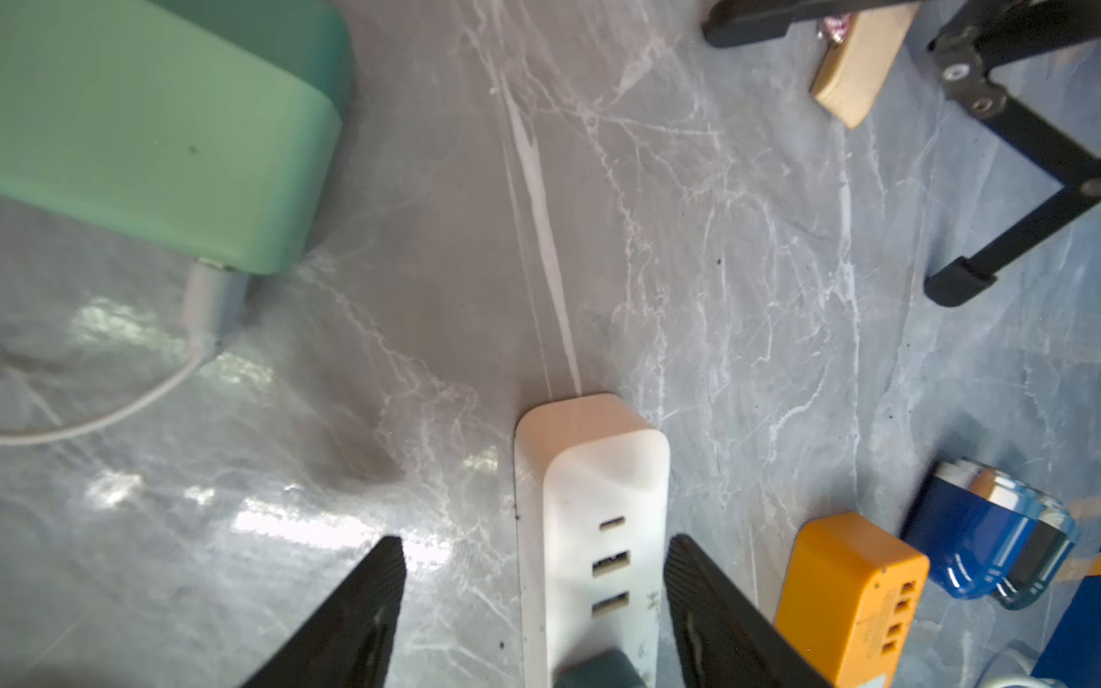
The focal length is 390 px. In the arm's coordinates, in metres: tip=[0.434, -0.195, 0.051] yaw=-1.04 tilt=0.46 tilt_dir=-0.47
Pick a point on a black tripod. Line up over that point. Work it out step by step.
Black tripod: pixel (995, 32)
Spot straight below the gripper: (520, 520)
Gap right in the image: about 0.157 m
Gap up in the image: about 0.132 m
Image right, in the arm's axes = (cos(yaw), sin(yaw)) = (cos(-1.04), sin(-1.04)) = (0.506, -0.862)
Image up, in the arm's axes = (-sin(yaw), cos(yaw)) = (0.862, 0.506)
Move = gap right * image right + gap up * image up = 0.157 * (0.506, -0.862) + 0.132 * (0.862, 0.506) = (0.193, -0.069) m
Goal = tip + move = (0.434, -0.195) + (0.193, -0.069) = (0.627, -0.264) m
Distance to move = sqrt(0.193^2 + (-0.069)^2) = 0.205 m
Already lined up (within 0.02 m)? 0.205 >= 0.02, so no
